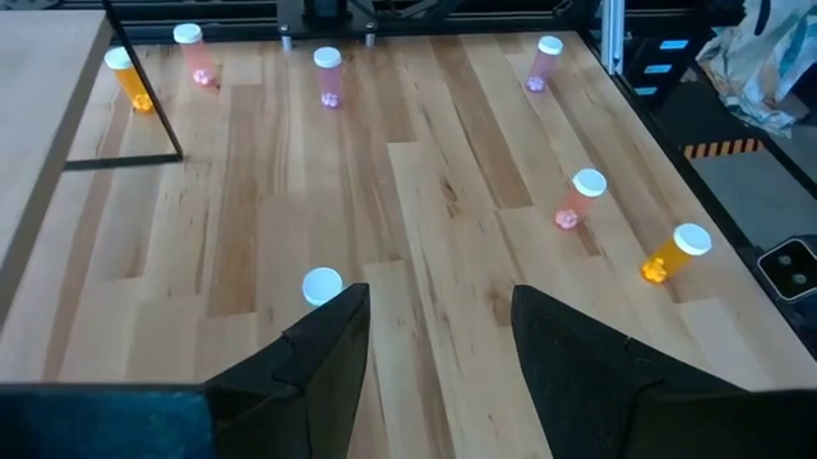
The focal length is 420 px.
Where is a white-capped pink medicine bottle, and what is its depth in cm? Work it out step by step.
Location: (327, 55)
Opposite edges: (328, 47), (328, 107)
Apparent size = 107 - 47 = 60 px
Real size ≈ 6.4 cm
Distance from the camera = focal length * real size / apparent size = 420 * 6.4 / 60 = 44.8 cm
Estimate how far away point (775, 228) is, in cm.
159.5
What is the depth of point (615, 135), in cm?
48.3
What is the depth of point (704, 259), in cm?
39.3
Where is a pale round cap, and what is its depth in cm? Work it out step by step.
Location: (691, 236)
Opposite edges: (679, 225), (705, 251)
Apparent size = sqrt((705 - 679)^2 + (251 - 225)^2) = 37 px
Real size ≈ 2.7 cm
Distance from the camera = focal length * real size / apparent size = 420 * 2.7 / 37 = 30.6 cm
